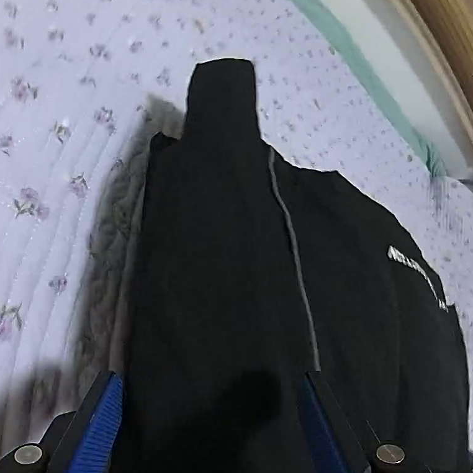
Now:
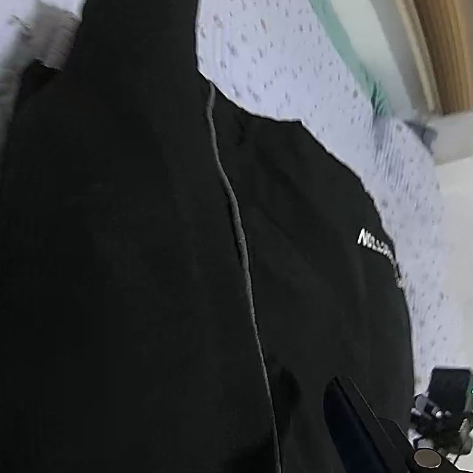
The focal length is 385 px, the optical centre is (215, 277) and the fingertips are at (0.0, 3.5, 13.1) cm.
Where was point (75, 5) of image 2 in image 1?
[173, 97]
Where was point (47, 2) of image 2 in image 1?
[155, 95]
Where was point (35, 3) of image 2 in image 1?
[148, 96]
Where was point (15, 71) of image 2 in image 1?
[145, 139]
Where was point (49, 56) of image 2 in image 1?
[165, 131]
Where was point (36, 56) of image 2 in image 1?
[158, 130]
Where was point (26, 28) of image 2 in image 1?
[147, 113]
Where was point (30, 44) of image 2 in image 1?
[150, 123]
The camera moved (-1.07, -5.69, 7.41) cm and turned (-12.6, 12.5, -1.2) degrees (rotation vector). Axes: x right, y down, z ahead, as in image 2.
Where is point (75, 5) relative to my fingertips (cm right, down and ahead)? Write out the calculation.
Match in image 1: (173, 97)
Lens distortion: too large to triangulate
Estimated depth: about 15.4 cm
Right of the camera: about -7.3 cm
Down from the camera: about -14.2 cm
Offset = (right, down, depth) - fingertips = (-7.3, -14.2, 15.4) - (0.0, 3.5, 13.1) = (-7.3, -17.7, 2.3) cm
Between the fingers? no
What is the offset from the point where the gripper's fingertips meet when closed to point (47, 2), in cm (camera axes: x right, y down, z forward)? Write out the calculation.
Match in image 1: (155, 95)
Lens distortion: too large to triangulate
Estimated depth: about 13.8 cm
Right of the camera: about -8.2 cm
Down from the camera: about -13.4 cm
Offset = (right, down, depth) - fingertips = (-8.2, -13.4, 13.8) - (0.0, 3.5, 13.1) = (-8.2, -16.9, 0.7) cm
Between the fingers? no
